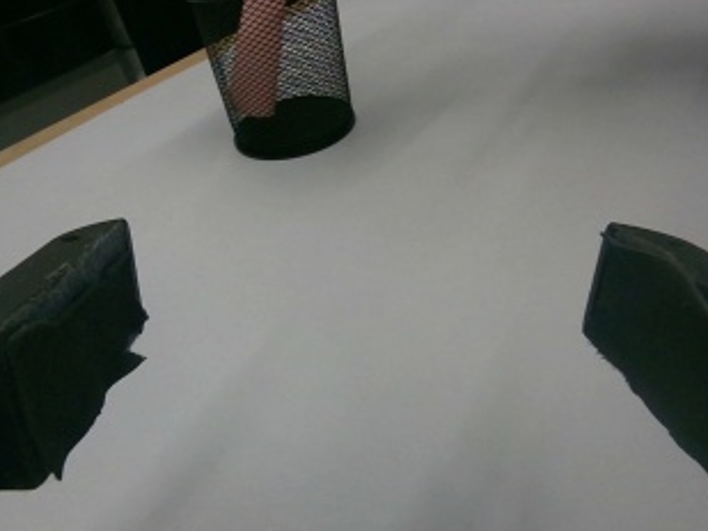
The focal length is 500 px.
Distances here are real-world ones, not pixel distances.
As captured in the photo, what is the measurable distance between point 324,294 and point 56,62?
1.76m

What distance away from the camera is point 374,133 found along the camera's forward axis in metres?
0.32

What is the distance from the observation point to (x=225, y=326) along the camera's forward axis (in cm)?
20.6

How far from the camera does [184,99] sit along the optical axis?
0.42 meters

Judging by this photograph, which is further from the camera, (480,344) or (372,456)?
(480,344)

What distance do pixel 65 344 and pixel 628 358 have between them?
8.7 cm

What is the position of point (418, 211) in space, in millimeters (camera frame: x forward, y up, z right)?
(248, 27, 31)

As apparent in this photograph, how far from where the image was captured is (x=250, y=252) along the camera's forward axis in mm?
243

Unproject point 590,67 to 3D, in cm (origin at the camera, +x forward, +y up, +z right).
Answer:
(34.7, 13.6, 16.1)

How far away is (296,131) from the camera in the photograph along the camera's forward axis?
11.96 inches

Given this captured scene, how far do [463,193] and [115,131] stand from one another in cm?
29.4

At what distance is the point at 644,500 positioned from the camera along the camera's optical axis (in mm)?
135

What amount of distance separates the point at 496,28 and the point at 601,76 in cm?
13.5

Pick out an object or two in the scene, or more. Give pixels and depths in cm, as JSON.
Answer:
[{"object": "pink handle", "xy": [257, 58], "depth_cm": 27.4}, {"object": "cup", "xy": [301, 67], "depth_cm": 28.3}]

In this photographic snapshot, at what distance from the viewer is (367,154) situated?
30.0 centimetres

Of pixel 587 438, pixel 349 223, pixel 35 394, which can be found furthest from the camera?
pixel 349 223

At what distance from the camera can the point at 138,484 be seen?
0.16 meters

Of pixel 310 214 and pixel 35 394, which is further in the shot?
pixel 310 214
